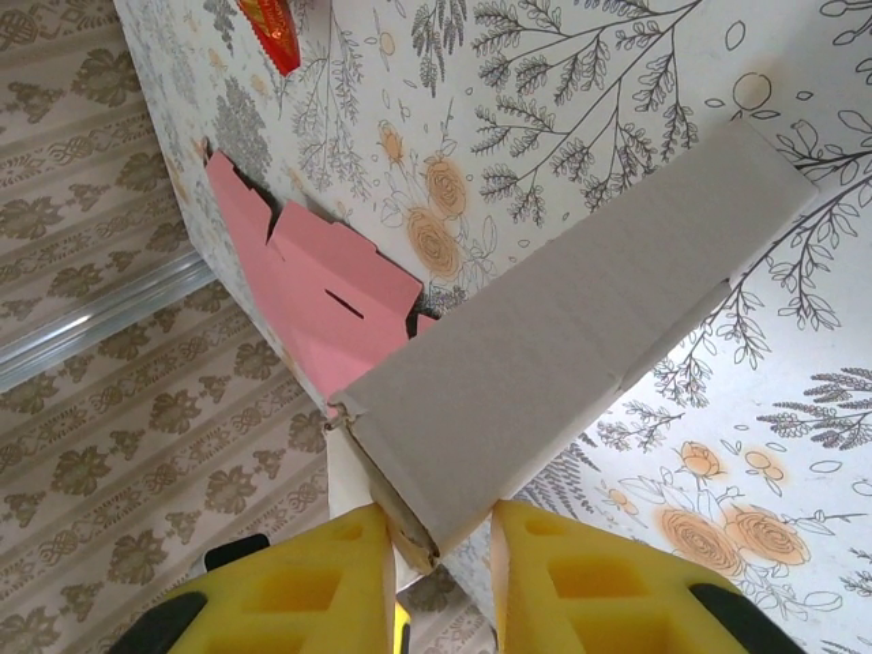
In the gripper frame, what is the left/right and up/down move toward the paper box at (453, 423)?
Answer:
0.0in right; 0.8in up
